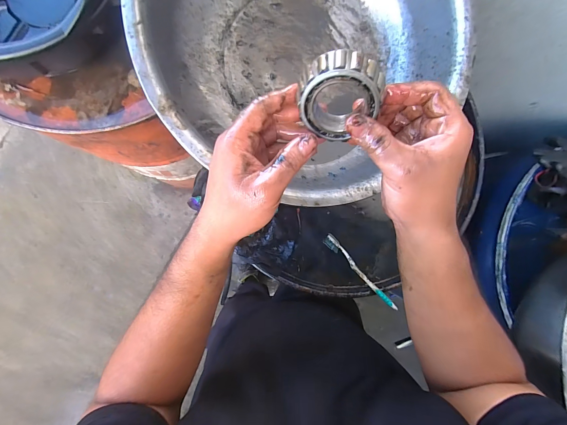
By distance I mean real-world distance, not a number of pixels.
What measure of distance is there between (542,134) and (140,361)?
1011 mm

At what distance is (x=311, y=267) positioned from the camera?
1.758ft

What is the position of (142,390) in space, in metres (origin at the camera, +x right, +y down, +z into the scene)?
(-0.139, 0.175, 0.271)

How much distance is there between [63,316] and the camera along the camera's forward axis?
129.1 cm

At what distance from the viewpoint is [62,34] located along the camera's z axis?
0.396m

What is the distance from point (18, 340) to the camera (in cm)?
123.0

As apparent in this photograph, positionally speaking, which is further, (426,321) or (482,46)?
(482,46)

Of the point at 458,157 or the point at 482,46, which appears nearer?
the point at 458,157

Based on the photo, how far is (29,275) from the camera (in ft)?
4.229

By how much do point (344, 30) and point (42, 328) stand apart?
169.1 centimetres

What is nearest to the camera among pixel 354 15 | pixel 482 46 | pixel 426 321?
pixel 426 321

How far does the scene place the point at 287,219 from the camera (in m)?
0.529

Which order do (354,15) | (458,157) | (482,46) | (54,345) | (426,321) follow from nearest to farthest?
(458,157) → (426,321) → (354,15) → (482,46) → (54,345)

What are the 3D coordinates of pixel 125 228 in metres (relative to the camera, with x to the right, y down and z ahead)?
(-0.788, 0.082, 1.373)

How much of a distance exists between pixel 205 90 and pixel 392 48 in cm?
37.4

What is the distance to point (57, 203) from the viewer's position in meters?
1.295

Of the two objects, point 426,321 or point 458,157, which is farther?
point 426,321

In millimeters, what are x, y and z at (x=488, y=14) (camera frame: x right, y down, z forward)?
(407, -391, 544)

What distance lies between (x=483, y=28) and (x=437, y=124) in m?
0.548

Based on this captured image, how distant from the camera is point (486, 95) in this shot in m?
0.700

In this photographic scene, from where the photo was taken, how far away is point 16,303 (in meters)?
1.293

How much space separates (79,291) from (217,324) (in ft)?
3.456

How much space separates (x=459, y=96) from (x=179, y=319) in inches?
19.95
